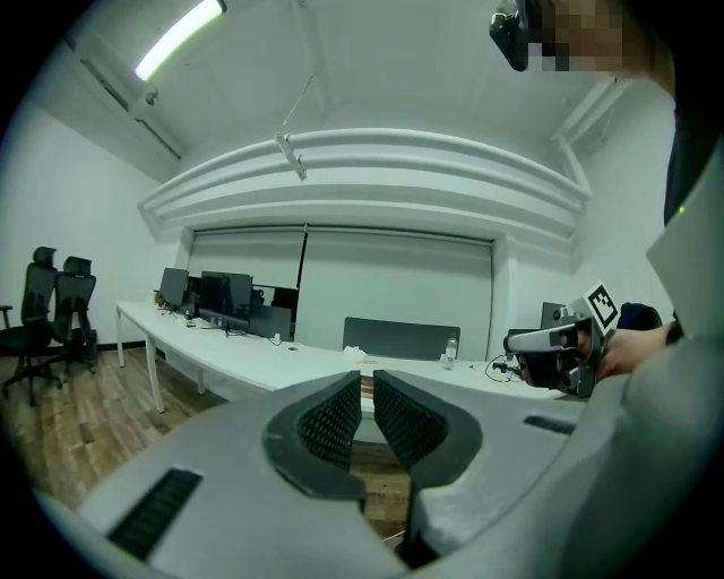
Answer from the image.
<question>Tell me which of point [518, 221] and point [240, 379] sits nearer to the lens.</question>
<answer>point [240, 379]</answer>
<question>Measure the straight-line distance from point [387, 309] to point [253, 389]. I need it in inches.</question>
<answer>43.0 inches</answer>
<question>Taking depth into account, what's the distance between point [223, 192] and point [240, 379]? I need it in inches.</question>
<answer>74.2 inches</answer>
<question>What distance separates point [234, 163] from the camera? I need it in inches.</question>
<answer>37.2 inches</answer>
